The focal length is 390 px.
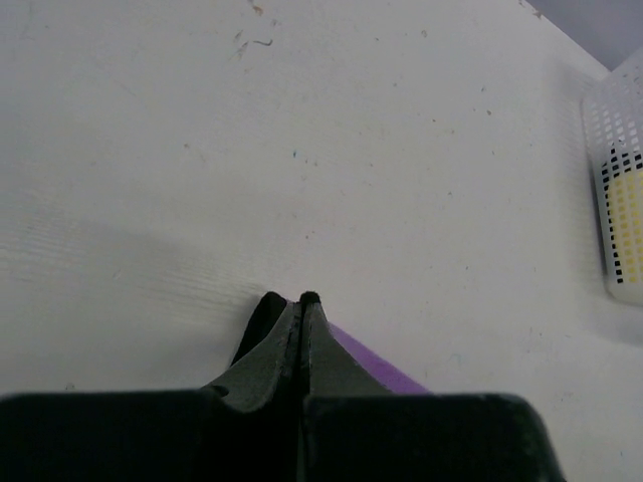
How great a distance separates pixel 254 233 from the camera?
0.866ft

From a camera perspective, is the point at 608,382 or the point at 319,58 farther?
the point at 608,382

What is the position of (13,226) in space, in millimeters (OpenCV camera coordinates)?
(-162, -9, 200)

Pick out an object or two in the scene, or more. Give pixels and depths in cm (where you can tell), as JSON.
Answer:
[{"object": "purple towel", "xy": [374, 368]}, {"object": "basket", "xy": [615, 131], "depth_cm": 47.0}]

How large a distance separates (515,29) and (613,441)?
489mm

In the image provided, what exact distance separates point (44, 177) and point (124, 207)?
0.041 m

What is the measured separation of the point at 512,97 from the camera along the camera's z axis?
449 millimetres

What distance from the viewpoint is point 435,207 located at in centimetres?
35.2

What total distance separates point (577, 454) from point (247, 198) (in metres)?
0.401

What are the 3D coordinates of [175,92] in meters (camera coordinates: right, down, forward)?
(-0.100, -0.100, 0.256)

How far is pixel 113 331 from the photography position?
0.696 feet

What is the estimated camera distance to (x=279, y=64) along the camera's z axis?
0.301 m

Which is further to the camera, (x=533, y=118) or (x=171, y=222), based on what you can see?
(x=533, y=118)

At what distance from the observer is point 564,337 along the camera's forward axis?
408 millimetres

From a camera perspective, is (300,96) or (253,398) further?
(300,96)

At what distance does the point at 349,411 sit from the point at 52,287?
0.735 feet

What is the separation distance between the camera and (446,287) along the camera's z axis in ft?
1.116

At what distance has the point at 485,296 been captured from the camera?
0.361m
